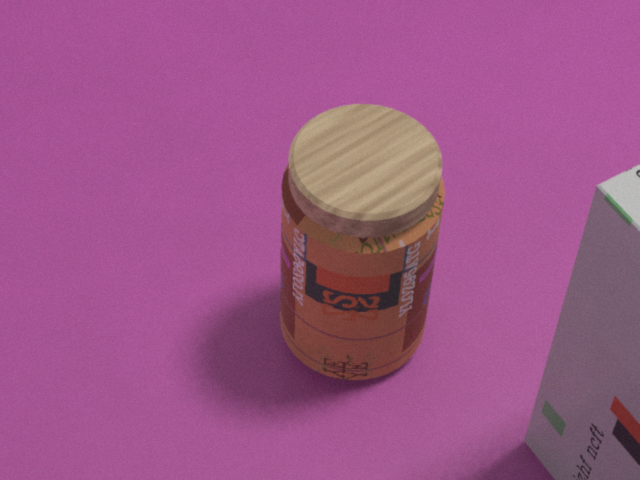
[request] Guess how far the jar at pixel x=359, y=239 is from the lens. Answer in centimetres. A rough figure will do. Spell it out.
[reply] Fifty-eight centimetres
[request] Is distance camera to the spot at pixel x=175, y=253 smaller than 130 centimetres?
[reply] Yep
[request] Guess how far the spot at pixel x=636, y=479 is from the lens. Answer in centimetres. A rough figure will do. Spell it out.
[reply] Fifty-seven centimetres
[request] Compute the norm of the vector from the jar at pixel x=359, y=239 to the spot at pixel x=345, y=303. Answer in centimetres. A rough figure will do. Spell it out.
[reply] Four centimetres
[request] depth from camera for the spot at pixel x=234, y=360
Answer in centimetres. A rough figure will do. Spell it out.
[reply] Sixty-seven centimetres
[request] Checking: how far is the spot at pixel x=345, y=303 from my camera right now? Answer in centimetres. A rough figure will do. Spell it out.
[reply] Sixty-one centimetres
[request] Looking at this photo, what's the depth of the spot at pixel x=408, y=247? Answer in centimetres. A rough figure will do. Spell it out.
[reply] Fifty-nine centimetres
